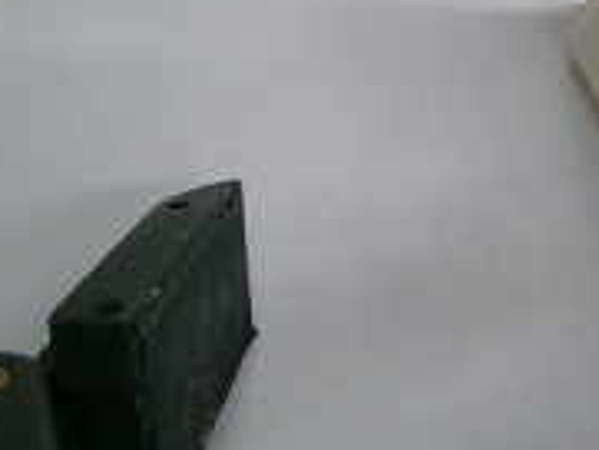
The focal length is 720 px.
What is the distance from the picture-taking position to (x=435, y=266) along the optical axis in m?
0.130

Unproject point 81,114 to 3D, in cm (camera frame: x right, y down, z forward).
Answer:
(-3.4, -1.8, 12.1)

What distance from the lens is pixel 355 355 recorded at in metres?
0.117

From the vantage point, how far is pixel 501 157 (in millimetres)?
147

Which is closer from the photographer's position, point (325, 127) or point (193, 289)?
point (193, 289)

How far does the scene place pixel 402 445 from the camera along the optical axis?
0.371 ft

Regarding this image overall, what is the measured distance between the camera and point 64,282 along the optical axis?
0.097 meters

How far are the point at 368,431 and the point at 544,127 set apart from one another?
0.269 ft

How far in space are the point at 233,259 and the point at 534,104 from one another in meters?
0.097

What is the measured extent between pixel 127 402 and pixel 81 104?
69 mm

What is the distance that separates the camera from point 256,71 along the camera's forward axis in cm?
13.8

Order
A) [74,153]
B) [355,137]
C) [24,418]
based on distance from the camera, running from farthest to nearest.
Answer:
[355,137] → [74,153] → [24,418]

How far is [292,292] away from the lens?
10.8 cm

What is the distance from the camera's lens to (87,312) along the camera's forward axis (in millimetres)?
66

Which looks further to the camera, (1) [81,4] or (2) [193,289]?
(1) [81,4]

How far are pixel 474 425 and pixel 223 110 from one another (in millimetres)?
70

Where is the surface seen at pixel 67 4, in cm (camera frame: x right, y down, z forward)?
(-3.9, -3.8, 13.1)

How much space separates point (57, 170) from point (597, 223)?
105mm

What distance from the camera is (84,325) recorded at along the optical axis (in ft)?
0.215

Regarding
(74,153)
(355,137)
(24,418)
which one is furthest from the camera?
(355,137)

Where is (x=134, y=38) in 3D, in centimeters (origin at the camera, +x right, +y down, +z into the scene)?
(-2.8, -3.3, 13.3)

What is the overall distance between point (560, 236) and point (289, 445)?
0.072 m

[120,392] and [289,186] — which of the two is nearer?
[120,392]
